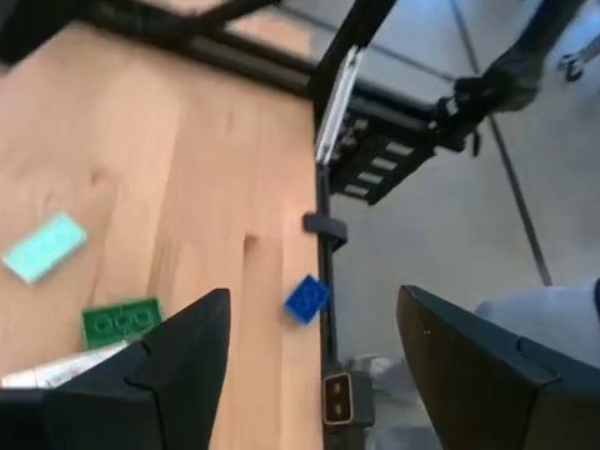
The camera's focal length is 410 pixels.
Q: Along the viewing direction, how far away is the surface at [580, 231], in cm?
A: 235.9 cm.
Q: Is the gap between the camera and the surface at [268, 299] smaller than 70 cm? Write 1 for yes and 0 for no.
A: 1
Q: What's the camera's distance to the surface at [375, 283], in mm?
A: 1553 mm.
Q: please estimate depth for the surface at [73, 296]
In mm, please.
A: 343 mm.
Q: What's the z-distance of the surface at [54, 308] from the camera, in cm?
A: 33.2 cm.
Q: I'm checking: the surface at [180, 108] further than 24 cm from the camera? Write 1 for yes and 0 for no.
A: 1
